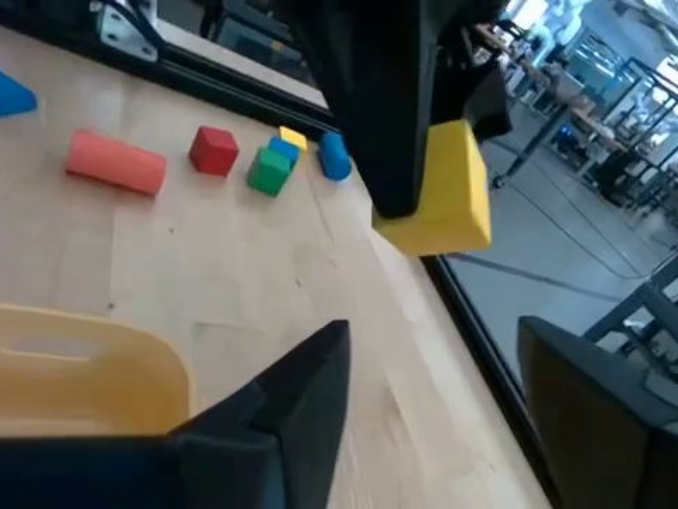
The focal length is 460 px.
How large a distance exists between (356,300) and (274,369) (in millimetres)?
316

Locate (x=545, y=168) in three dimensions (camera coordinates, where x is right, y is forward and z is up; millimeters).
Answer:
(2253, 4766, 929)

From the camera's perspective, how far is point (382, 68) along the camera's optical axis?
5.05 inches

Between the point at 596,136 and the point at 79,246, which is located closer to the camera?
the point at 79,246

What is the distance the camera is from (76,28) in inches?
17.57

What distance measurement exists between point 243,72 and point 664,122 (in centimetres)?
518.9

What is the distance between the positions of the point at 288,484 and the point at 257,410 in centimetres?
1.1

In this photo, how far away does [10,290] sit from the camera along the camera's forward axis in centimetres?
25.4

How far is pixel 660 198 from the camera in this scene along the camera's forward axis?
173.31 inches

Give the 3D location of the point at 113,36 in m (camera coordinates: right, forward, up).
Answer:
(-0.218, 0.467, 0.212)

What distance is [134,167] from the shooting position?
341 millimetres

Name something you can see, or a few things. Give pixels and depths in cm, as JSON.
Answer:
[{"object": "cube", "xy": [445, 191], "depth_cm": 12.8}]

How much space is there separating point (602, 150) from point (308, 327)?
5288mm

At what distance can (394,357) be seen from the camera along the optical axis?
36.7 centimetres

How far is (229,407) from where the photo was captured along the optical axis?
6.7 centimetres

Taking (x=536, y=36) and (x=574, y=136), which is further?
(x=574, y=136)

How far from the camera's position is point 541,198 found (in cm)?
412.8
